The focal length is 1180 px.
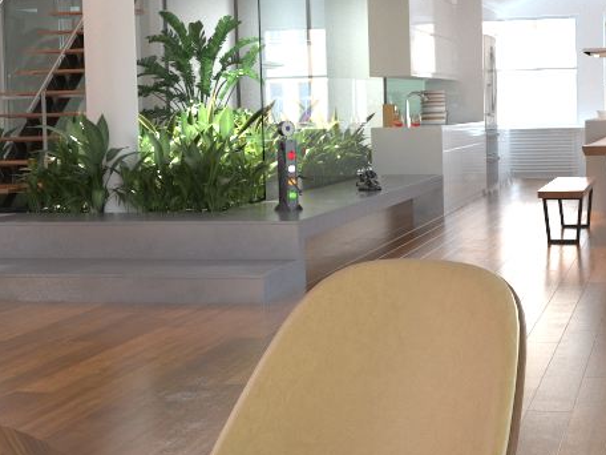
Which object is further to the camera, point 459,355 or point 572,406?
point 572,406

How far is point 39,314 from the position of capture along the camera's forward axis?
6.10m

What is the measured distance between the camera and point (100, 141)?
24.8ft

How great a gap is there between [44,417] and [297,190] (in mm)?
3554

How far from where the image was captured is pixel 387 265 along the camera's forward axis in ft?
6.57

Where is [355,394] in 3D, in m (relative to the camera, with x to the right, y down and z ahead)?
(0.09, 0.27, 1.92)

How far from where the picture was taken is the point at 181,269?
254 inches

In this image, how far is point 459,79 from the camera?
13130 mm

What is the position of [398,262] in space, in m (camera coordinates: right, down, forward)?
(0.16, 0.06, 2.00)

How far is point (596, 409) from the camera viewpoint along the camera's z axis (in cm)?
380

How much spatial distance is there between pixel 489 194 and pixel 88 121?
6449 millimetres

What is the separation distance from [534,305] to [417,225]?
4.11m

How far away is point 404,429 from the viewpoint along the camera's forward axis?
72.7 inches

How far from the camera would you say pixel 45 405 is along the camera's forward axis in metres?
4.20

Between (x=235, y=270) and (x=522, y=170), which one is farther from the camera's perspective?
(x=522, y=170)

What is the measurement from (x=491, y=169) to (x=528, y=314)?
804 centimetres

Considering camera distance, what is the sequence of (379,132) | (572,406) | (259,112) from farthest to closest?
(379,132), (259,112), (572,406)

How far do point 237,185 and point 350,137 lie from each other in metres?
2.52

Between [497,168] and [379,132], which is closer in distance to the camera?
[379,132]

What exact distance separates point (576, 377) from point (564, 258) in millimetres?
3287

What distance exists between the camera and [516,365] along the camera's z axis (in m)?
1.74

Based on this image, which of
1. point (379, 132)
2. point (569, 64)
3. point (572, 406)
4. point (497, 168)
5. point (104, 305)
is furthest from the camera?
point (569, 64)

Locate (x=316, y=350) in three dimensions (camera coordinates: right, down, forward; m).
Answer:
(0.02, 0.20, 1.98)
